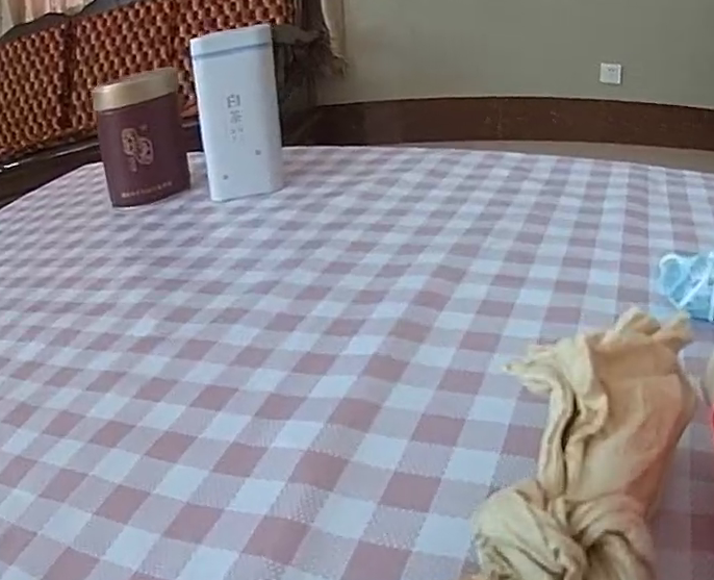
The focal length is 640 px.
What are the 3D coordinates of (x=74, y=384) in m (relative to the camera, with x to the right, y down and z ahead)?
(-0.123, 0.034, 0.254)

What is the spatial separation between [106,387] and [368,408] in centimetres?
11.4

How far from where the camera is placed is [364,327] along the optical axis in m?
0.263

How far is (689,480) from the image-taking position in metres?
0.159

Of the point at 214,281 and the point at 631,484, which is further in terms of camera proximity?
the point at 214,281

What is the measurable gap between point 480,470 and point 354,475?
3.7 cm

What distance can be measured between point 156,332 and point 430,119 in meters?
2.355

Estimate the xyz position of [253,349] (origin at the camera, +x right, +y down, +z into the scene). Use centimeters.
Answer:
(-4.2, 2.3, 25.8)

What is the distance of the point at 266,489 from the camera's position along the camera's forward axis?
0.592 ft

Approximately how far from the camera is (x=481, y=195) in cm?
41.4

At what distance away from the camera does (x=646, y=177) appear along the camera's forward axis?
437 mm

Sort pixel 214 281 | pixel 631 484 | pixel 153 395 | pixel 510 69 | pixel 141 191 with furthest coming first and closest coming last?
1. pixel 510 69
2. pixel 141 191
3. pixel 214 281
4. pixel 153 395
5. pixel 631 484

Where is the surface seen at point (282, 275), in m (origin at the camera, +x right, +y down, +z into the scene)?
(-0.038, -0.008, 0.324)

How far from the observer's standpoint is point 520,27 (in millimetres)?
2289

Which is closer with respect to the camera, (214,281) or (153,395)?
(153,395)

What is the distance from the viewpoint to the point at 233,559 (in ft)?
0.513

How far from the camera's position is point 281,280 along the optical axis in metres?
0.318

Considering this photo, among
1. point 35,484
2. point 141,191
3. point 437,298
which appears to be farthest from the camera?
point 141,191

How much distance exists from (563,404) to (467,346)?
10.6 centimetres

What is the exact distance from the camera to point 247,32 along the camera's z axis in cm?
42.4

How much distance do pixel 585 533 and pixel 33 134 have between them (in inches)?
114.67

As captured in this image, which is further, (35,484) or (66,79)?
(66,79)

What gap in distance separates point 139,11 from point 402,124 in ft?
3.925
